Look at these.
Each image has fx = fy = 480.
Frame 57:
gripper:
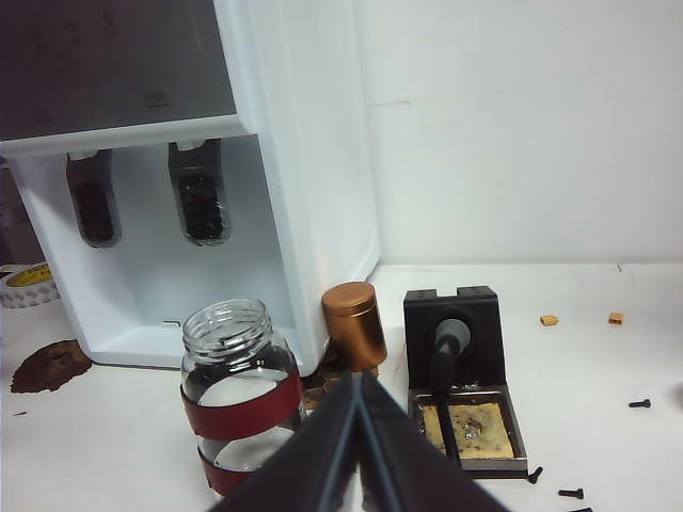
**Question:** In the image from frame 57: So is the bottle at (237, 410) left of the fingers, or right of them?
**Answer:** Should be left.

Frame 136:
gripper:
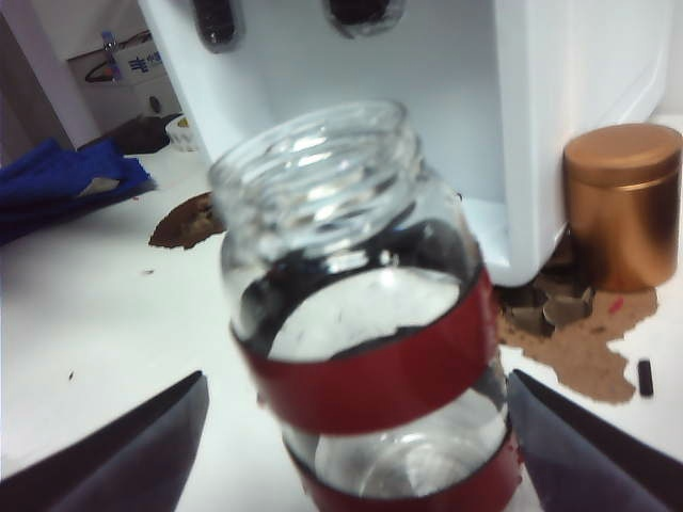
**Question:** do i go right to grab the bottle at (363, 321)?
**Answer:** Yes.

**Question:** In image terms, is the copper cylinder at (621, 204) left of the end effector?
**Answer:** No.

